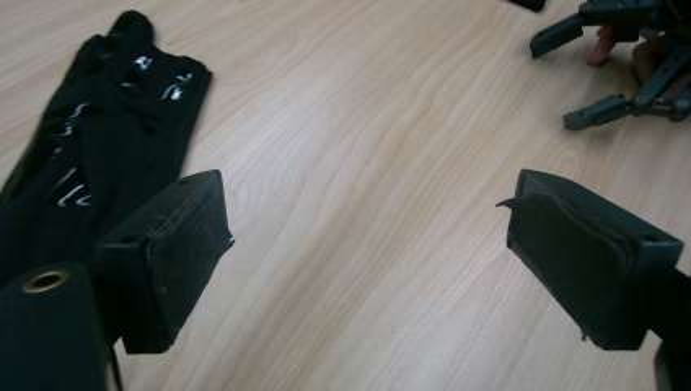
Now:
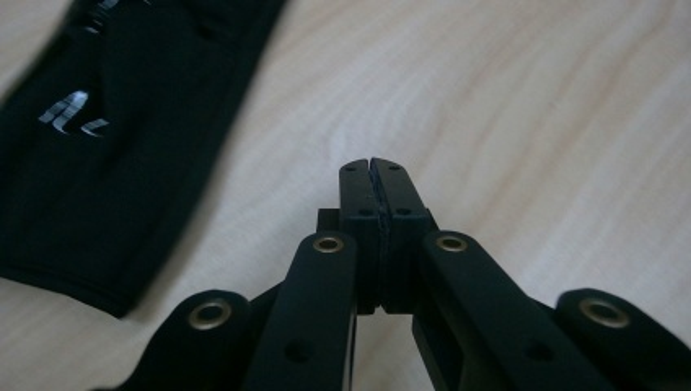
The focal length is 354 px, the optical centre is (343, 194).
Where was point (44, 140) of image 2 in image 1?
[49, 212]
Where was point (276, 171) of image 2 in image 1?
hidden
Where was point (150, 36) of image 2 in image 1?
[112, 136]
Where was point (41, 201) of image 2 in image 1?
[54, 251]
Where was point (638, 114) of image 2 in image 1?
[414, 164]
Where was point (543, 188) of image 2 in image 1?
[361, 211]
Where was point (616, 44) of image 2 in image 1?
[405, 122]
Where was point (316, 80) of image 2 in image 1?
[227, 156]
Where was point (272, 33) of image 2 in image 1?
[195, 125]
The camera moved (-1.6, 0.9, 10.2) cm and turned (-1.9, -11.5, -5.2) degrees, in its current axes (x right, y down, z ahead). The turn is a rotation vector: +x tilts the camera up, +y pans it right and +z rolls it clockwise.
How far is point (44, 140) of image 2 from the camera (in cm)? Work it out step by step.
Match in image 1: (49, 212)
Lens distortion: small
Without the rotation = (49, 212) rotated by (1.9, 11.5, 5.2) degrees = (153, 178)
Shift in x = 153 - 44 = 109 px
Pixels from centre = 153 - 343 = -190 px
Depth = (focal length · move right - pixels from centre · move ahead) / shift = (354 · (-1.6) - (-190) · 10.2) / 109 = (-566.4 - (-1938)) / 109 = 1371.6 / 109 = 12.6 cm
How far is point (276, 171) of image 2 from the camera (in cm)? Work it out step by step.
Match in image 1: hidden, so can't triangulate
Depth by eye ≈ 13.7 cm
